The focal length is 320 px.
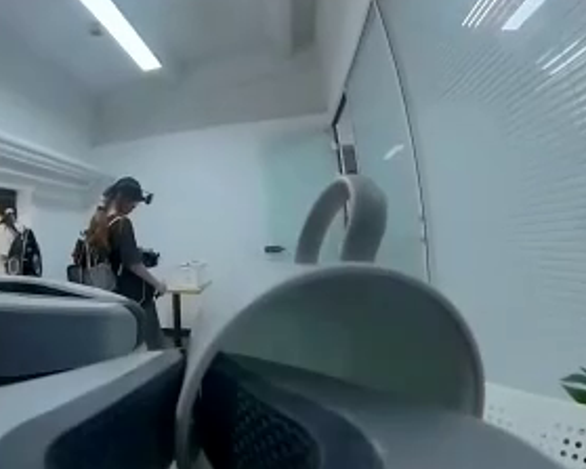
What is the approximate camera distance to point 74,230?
337.7 cm

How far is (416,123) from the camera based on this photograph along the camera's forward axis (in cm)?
146.8

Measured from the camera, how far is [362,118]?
2400 mm

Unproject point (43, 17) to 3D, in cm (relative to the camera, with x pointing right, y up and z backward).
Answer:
(-228.6, 210.1, -197.6)

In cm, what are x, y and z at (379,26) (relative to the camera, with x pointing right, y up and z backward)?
(55.0, 115.4, -163.1)

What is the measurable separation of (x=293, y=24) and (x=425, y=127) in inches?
110.20

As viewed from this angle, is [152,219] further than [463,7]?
Yes

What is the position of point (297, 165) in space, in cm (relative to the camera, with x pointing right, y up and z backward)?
(6.5, 80.3, -369.1)

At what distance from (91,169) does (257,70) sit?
2.433m

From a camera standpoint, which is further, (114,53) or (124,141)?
(124,141)

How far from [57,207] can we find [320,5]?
12.430ft

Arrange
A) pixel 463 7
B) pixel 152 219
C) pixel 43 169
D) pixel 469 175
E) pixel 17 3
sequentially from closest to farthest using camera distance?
1. pixel 463 7
2. pixel 469 175
3. pixel 17 3
4. pixel 43 169
5. pixel 152 219

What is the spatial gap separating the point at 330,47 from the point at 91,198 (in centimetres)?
344.5

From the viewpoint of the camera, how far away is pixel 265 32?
3.280 m

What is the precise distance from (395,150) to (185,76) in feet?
10.269

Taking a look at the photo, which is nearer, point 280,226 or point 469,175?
point 469,175

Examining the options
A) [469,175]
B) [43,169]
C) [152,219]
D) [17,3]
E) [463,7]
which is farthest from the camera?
[152,219]

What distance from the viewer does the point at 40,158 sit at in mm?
2351

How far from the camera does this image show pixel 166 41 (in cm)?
301.2

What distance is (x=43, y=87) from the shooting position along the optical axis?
8.468 ft

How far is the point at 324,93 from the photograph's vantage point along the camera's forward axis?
12.299ft

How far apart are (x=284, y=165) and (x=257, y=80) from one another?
1160 mm

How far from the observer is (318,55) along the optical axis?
374.9 centimetres
